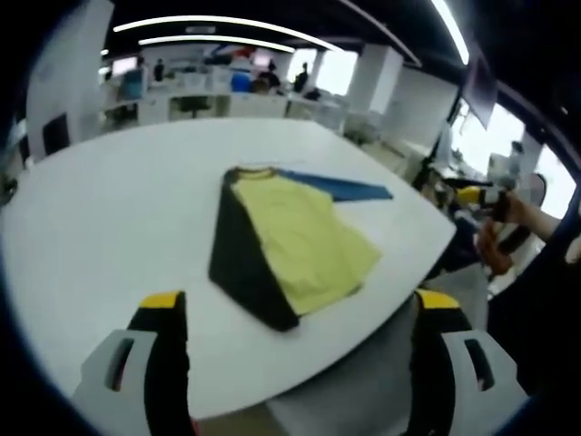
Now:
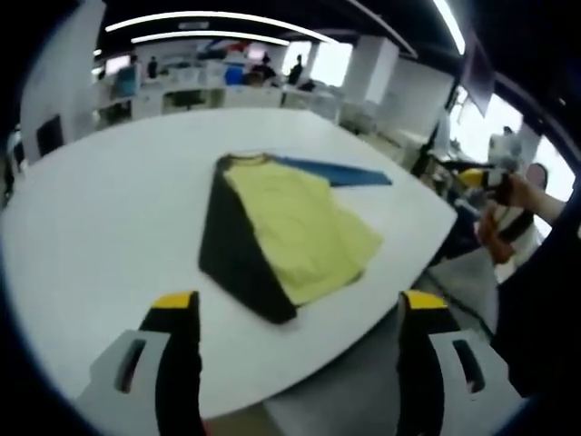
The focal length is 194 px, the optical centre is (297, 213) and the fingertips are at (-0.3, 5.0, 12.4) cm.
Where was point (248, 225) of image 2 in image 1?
[255, 239]
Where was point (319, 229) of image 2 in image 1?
[322, 244]
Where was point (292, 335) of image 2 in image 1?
[294, 342]
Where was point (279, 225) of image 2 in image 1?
[284, 240]
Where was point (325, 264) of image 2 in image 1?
[328, 278]
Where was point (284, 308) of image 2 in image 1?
[287, 317]
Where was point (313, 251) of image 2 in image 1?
[317, 265]
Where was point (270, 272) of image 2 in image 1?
[275, 285]
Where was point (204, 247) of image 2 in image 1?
[214, 259]
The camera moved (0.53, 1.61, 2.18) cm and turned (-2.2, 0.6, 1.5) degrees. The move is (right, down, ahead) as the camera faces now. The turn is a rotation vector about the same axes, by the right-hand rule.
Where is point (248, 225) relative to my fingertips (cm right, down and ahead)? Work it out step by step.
Same point in image 1: (255, 239)
Lens distortion: small
With the camera's turn undone = (255, 239) rotated by (2.2, -0.6, -1.5) degrees = (254, 233)
Shift in y = 233 - 225 = 8 px, too small to triangulate
Depth ≈ 30.3 cm
Right of the camera ≈ -7.9 cm
Down from the camera ≈ 2.0 cm
From the fingertips = (right, down, depth) - fingertips = (-7.9, 2.0, 30.3) - (-0.3, 5.0, 12.4) = (-7.6, -3.0, 17.9) cm
Between the fingers? no
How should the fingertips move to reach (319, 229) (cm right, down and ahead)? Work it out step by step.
Same point in image 1: (322, 244)
Lens distortion: small
With the camera's turn undone = (322, 244) rotated by (2.2, -0.6, -1.5) degrees = (321, 236)
Shift in y = 236 - 229 = 7 px, too small to triangulate
Depth ≈ 38.4 cm
Right of the camera = (x - centre x) · depth / focal length = (319 - 297) · 38.4 / 194 = 4.4 cm
Down from the camera = (y - centre y) · depth / focal length = (229 - 213) · 38.4 / 194 = 3.2 cm
From the fingertips = (right, down, depth) - fingertips = (4.4, 3.2, 38.4) - (-0.3, 5.0, 12.4) = (4.7, -1.8, 26.0) cm
Between the fingers? no
